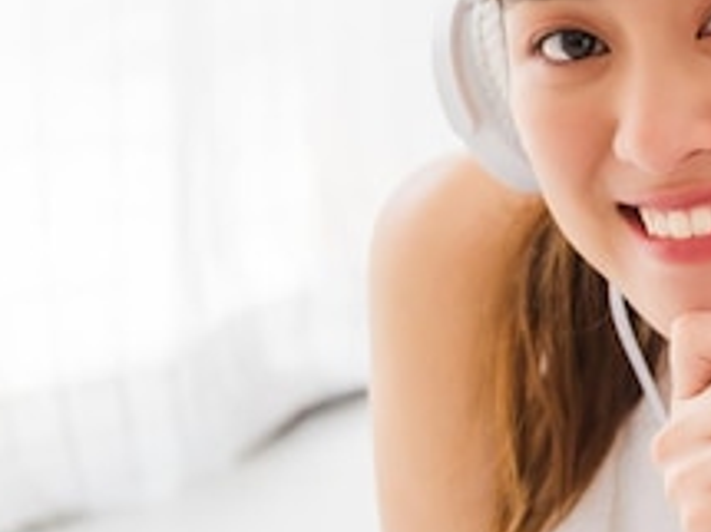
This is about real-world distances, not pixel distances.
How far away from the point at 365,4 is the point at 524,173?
1469mm

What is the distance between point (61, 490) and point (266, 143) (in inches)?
18.3

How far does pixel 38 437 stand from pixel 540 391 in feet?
3.25

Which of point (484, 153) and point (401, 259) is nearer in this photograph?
point (484, 153)

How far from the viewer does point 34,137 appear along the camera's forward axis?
1950mm

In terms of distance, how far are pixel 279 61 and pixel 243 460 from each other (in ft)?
1.42

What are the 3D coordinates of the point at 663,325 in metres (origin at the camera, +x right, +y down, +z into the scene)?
(0.14, 0.03, 0.93)

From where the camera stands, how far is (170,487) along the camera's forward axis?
6.99 ft

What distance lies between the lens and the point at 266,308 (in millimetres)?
2312

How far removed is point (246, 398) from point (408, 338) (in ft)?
3.68

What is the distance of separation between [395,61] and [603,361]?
1.41 meters

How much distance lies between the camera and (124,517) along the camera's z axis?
2.06 m

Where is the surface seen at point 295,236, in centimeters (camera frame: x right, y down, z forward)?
(-7, -3, 235)

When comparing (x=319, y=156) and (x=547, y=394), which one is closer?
(x=547, y=394)

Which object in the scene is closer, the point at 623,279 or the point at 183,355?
the point at 623,279

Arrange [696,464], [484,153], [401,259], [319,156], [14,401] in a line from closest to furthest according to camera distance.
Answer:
[696,464] < [484,153] < [401,259] < [14,401] < [319,156]

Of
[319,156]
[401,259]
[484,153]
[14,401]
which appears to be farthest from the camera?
[319,156]

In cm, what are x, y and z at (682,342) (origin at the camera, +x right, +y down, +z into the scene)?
(13, 3, 84)

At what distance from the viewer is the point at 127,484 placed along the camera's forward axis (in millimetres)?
2097

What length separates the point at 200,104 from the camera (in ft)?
7.03

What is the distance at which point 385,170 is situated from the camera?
8.18 ft

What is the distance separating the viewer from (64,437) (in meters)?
2.03

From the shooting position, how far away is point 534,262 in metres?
1.14
